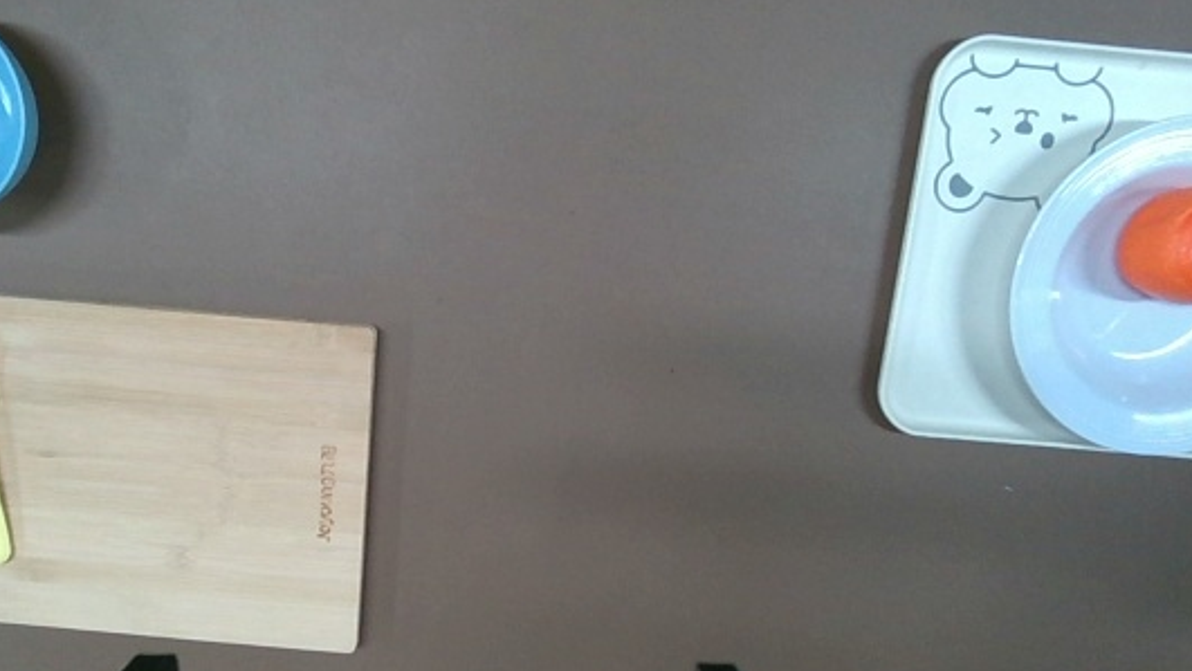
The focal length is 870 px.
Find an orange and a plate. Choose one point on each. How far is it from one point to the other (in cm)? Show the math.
Orange: at (1161, 243), depth ≈ 54.2 cm
Plate: at (1110, 355), depth ≈ 59.8 cm
Offset in the image plane ≈ 6.9 cm
Depth offset = 59.8 - 54.2 = 5.6 cm
Distance = √(offset in the image plane² + depth offset²) = √(6.9² + 5.6²) = 8.9 cm
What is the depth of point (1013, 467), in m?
0.617
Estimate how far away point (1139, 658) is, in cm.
64.3
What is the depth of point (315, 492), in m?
0.605
